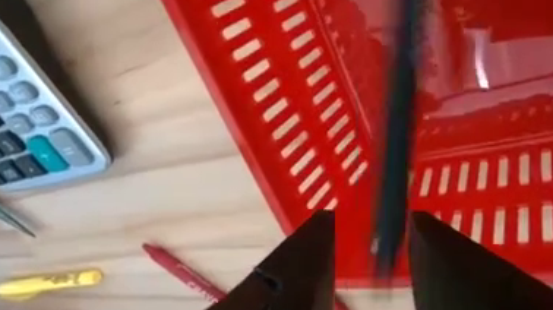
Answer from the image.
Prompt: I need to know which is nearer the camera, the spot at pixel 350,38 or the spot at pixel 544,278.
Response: the spot at pixel 544,278

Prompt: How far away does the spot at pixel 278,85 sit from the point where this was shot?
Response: 15.7 cm

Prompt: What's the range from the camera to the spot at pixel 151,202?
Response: 28.2 cm

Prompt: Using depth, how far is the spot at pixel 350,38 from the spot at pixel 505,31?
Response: 5.4 cm

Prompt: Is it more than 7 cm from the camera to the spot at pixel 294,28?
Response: yes

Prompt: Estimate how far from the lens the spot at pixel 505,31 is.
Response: 14.5 cm

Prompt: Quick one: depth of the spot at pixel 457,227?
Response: 15.0 cm

